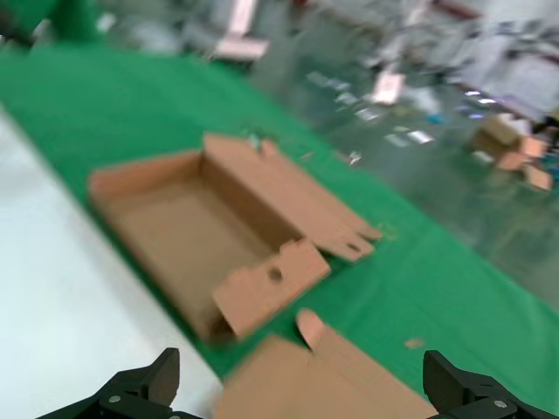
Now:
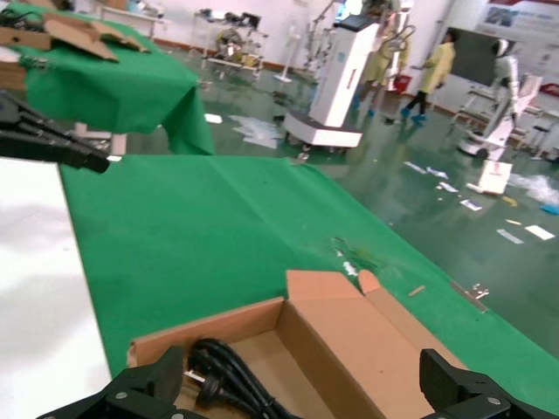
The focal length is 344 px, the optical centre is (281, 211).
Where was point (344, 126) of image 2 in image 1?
[248, 36]
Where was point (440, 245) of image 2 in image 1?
[340, 150]
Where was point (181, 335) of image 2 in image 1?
[127, 172]
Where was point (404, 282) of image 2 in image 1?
[298, 149]
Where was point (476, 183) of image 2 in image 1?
[371, 94]
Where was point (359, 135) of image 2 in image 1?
[264, 47]
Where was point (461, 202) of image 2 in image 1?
[359, 112]
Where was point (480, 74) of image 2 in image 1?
out of view
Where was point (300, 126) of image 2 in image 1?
[202, 34]
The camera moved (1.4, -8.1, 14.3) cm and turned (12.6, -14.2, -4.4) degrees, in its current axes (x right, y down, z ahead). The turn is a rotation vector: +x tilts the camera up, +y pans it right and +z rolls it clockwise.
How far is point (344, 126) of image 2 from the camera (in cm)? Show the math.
Match in image 1: (248, 36)
Lens distortion: small
Without the rotation = (248, 36) rotated by (-12.6, 14.2, 4.4) degrees = (343, 123)
Shift in y = 123 - 126 = -3 px, too small to triangulate
Depth ≈ 310.1 cm
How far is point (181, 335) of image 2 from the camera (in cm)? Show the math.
Match in image 1: (127, 172)
Lens distortion: small
Without the rotation = (127, 172) rotated by (-12.6, 14.2, 4.4) degrees = (222, 241)
Shift in y = 241 - 335 = -94 px
Pixels from centre = 241 - 211 = 30 px
Depth = (focal length · move down - pixels from centre · move ahead) / shift = (344 · (-8.1) - 30 · 14.3) / (-94) = (-2786.4 - 429) / (-94) = -3215.4 / (-94) = 34.2 cm
